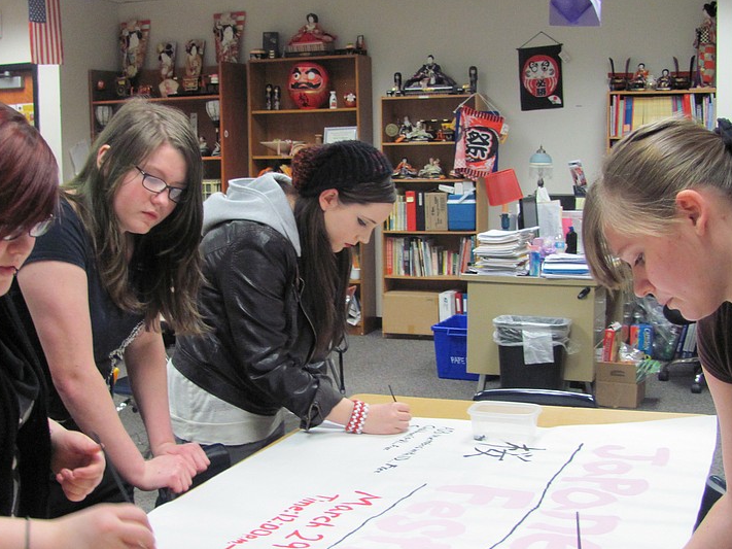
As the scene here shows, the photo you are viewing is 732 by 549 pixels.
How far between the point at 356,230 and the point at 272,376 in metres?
0.43

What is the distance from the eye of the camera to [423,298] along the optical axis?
6.83m

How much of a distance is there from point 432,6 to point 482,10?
40 cm

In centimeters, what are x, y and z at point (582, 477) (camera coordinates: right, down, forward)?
(43, 41, 176)

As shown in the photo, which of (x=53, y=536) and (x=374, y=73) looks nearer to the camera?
(x=53, y=536)

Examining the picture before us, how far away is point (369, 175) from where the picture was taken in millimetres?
2120

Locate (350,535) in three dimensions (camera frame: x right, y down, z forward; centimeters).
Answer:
(-3, 43, 146)

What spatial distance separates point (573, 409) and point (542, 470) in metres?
0.51

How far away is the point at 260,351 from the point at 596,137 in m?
5.29

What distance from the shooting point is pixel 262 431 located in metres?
2.09

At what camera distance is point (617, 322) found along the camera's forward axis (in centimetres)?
516

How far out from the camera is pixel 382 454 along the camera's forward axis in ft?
6.24

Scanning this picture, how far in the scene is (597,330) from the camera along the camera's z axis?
4.97m

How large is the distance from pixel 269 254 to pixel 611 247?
0.93 m

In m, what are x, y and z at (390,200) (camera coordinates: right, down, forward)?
(0.06, -0.19, 2.20)

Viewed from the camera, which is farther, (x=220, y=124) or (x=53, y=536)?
(x=220, y=124)

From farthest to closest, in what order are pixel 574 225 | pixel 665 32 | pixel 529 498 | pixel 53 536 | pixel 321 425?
pixel 665 32 > pixel 574 225 > pixel 321 425 > pixel 529 498 > pixel 53 536

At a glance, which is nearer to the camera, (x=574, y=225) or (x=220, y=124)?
(x=574, y=225)

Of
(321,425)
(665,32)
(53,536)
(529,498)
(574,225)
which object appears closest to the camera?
(53,536)

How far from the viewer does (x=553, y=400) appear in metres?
2.52

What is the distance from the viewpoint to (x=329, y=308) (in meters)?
2.16

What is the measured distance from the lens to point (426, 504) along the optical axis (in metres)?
1.61

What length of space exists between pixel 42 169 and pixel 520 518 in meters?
0.99
